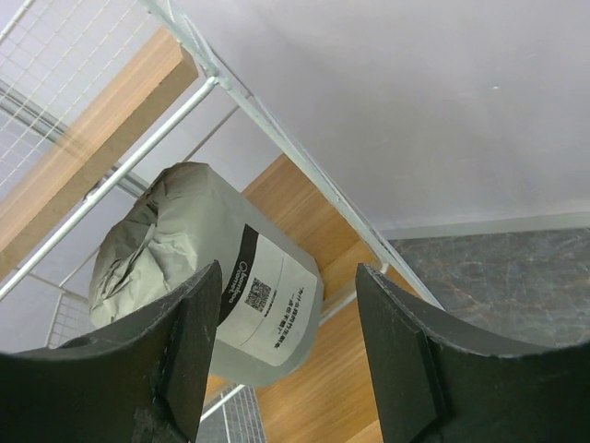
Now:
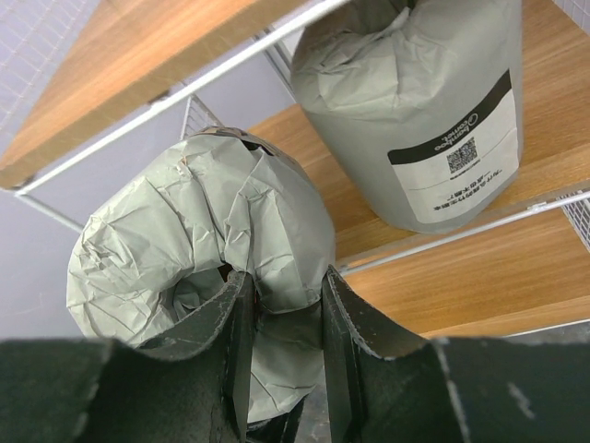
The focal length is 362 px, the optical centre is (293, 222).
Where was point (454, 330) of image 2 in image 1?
[366, 433]
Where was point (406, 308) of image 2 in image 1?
[323, 423]
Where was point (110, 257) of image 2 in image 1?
out of view
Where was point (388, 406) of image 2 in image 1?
on the gripper
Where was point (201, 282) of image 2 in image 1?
out of view
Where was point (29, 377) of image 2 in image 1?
on the gripper
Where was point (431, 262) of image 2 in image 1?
[335, 368]
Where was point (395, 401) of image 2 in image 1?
on the gripper
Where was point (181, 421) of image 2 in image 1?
on the gripper
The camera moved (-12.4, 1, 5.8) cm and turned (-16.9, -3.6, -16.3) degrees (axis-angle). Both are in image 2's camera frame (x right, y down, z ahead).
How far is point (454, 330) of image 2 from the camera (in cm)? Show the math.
Match in image 1: (366, 433)
Lens distortion: small
Corrected for the turn = (366, 433) rotated by (16.9, 3.6, 16.3) degrees = (338, 323)
Parallax in x = 338 - 454 = -116 px
Pixels from centre = 338 - 293 = 45 px
Depth = (focal length * move right - pixels from centre * move ahead) / parallax = (362 * (-12.4) - 45 * 5.8) / (-116) = (-4488.8 - 261) / (-116) = -4749.8 / (-116) = 40.9 cm
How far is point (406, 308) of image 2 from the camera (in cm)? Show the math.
Match in image 1: (323, 423)
Lens distortion: small
Corrected for the turn = (323, 423) rotated by (16.9, 3.6, 16.3) degrees = (304, 305)
Parallax in x = 304 - 406 = -102 px
Pixels from centre = 304 - 293 = 11 px
Depth = (focal length * move right - pixels from centre * move ahead) / parallax = (362 * (-12.4) - 11 * 5.8) / (-102) = (-4488.8 - 63.8) / (-102) = -4552.6 / (-102) = 44.6 cm
